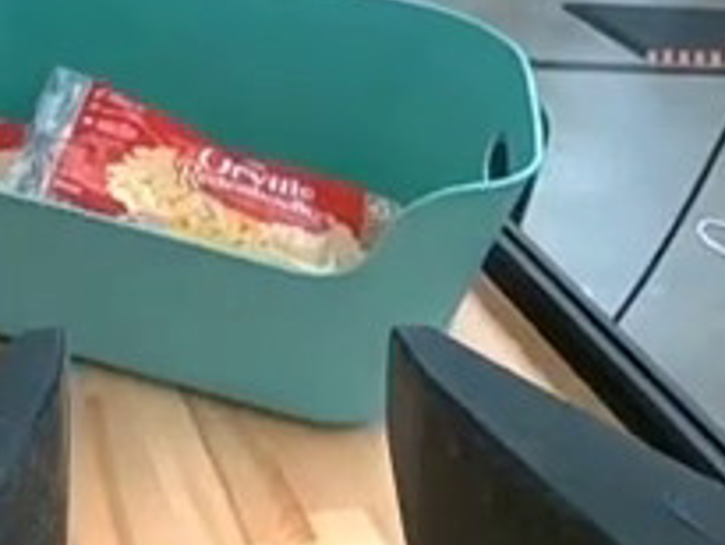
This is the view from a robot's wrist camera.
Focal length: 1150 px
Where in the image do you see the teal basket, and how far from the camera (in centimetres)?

(x=178, y=327), 41.0 cm

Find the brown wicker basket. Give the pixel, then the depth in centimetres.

I'd need a view that shows the brown wicker basket, and this one doesn't.

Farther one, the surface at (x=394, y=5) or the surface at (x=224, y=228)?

The surface at (x=394, y=5).

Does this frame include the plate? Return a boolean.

False

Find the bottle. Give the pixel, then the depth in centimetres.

I can't find the bottle in this picture.

